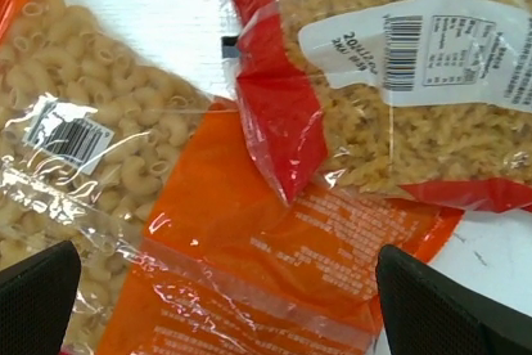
[request] I need the orange bag near (248,311) at the top red bag near (428,48). Do I move it left or right in the picture?
[reply] Right
[request] To bring the top red bag near (428,48) over to the orange bag near (248,311), does the robot need to move it down or up in the image?
[reply] Down
